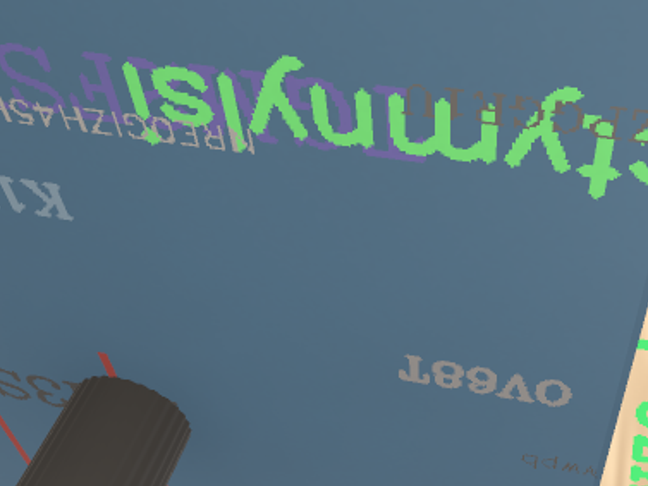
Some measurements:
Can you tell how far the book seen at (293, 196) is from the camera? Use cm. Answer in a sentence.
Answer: Along the camera's viewing axis, the book seen at (293, 196) is 8.5 centimeters out.
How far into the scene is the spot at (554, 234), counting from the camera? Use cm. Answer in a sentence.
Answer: Looking through the camera, the spot at (554, 234) is about 7.8 centimeters away.
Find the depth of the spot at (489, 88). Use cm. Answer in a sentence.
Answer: The range from the camera to the spot at (489, 88) is 6.9 centimeters.
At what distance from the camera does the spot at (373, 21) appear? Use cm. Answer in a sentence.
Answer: From the viewpoint of this photo, the spot at (373, 21) is 6.8 centimeters away.
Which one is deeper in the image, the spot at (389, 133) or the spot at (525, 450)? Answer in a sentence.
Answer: Of the spot at (525, 450) and the spot at (389, 133), the one with the larger depth is the spot at (525, 450).
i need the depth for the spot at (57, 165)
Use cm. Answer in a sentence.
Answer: The spot at (57, 165) appears at a camera distance of 9.2 centimeters.
